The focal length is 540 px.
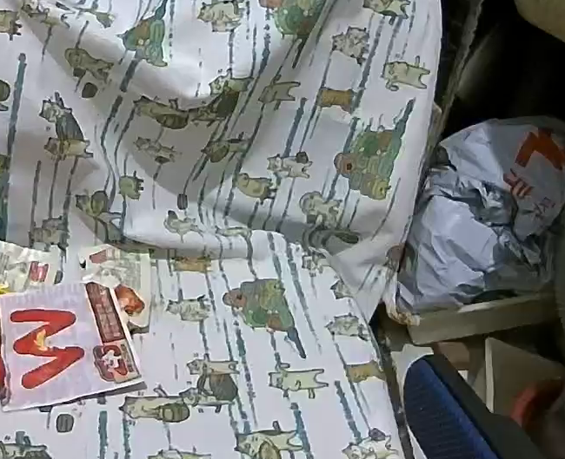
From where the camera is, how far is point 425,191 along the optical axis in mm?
686

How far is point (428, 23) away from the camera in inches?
20.28

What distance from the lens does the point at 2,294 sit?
415 millimetres

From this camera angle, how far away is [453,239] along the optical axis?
0.659 meters

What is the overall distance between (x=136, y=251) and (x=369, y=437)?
11.39 inches

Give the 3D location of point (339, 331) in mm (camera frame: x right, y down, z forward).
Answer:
(57, 98, 513)

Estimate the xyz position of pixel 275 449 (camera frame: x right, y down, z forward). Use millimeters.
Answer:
(0, 166, 382)

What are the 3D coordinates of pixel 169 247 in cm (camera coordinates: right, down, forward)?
(-11.2, 1.9, 52.5)

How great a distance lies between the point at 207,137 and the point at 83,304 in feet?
0.634

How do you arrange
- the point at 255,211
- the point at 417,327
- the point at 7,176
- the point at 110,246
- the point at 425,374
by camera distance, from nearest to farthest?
the point at 425,374 < the point at 7,176 < the point at 110,246 < the point at 255,211 < the point at 417,327

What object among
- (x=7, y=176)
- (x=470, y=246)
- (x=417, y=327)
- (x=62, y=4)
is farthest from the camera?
(x=417, y=327)

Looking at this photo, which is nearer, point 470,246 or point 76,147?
point 76,147

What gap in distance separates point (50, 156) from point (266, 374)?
0.268m

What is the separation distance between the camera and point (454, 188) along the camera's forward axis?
26.14 inches

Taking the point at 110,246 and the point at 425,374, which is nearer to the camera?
the point at 425,374

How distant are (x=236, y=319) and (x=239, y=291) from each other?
0.041 m

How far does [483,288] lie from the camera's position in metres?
0.678

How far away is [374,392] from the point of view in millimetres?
454

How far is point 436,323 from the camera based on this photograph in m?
0.722

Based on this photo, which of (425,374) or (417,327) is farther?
(417,327)

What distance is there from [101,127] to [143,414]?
0.865 ft

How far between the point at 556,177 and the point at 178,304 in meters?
0.465

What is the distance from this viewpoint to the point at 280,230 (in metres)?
0.585
